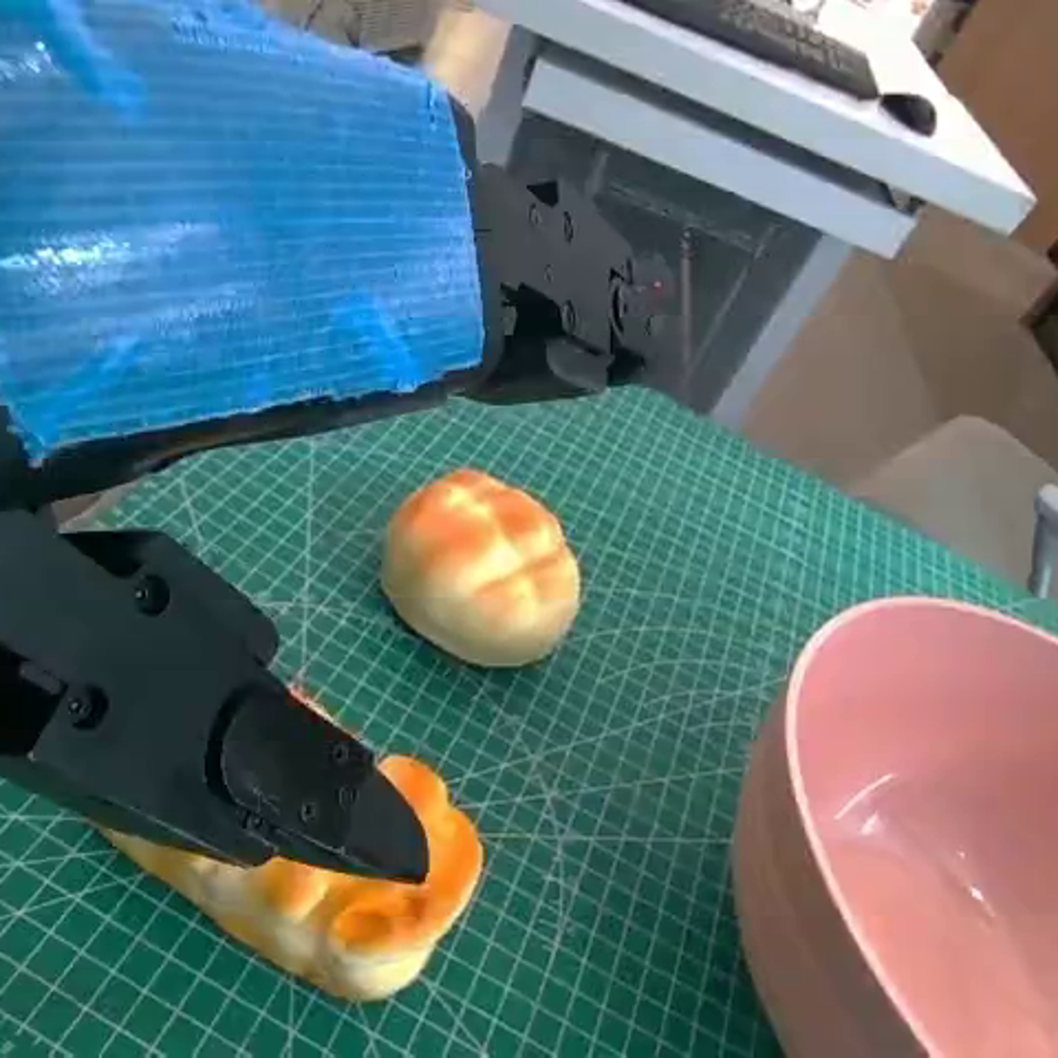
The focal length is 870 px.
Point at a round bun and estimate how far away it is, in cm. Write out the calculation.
Pixel: (483, 567)
Opposite edges: (394, 511), (570, 628)
Size in pixels = √((570 - 394)² + (628 - 511)²) = 211 px
Actual size ≈ 7.9 cm
Distance from the camera = focal length · actual size / size in pixels = 870 · 7.9 / 211 = 32.6 cm
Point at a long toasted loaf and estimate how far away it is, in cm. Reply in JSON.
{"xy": [314, 904], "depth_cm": 21.4}
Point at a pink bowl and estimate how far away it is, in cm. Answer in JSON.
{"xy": [997, 849], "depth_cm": 32.4}
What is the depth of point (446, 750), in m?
0.298
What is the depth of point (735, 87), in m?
1.043
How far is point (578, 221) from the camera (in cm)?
11.7
